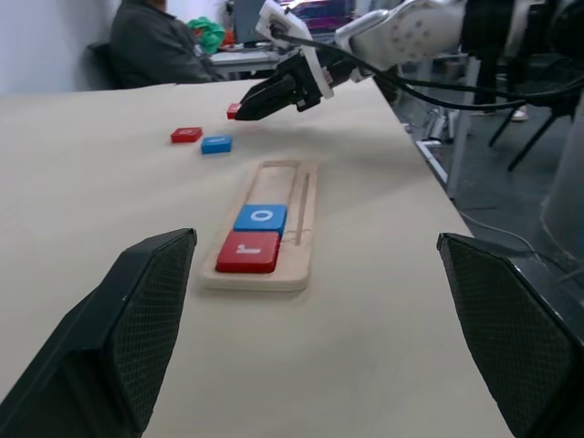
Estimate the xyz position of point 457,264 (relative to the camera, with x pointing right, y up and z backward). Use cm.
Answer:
(4.3, -1.1, -9.2)

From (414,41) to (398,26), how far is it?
0.021m

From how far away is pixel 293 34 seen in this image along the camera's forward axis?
0.348m

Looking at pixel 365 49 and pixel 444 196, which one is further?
pixel 365 49

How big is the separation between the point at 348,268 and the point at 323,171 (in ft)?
0.441

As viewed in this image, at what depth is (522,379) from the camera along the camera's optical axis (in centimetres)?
6.6

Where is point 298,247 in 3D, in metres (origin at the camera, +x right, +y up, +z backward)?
(0.004, -0.015, -0.201)

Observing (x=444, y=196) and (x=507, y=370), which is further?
(x=444, y=196)

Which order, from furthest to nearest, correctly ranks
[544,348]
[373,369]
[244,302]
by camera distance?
[244,302] > [373,369] > [544,348]

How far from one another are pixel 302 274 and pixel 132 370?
0.405 ft

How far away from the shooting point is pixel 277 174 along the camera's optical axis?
30.5cm

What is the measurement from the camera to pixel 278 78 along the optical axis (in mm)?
380

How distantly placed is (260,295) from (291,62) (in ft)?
0.903

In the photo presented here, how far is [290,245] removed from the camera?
203mm

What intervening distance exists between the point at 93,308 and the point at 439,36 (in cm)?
35.7

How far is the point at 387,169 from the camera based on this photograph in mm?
305

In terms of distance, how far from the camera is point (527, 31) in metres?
0.291

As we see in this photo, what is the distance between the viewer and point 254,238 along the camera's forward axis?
0.202 meters

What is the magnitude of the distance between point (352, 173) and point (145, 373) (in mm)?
255

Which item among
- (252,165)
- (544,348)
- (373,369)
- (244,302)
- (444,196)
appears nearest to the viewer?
(544,348)

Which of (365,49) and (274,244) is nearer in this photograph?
(274,244)

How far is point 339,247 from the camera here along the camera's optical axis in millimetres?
210

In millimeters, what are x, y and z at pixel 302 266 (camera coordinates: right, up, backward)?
(6, -24, -186)
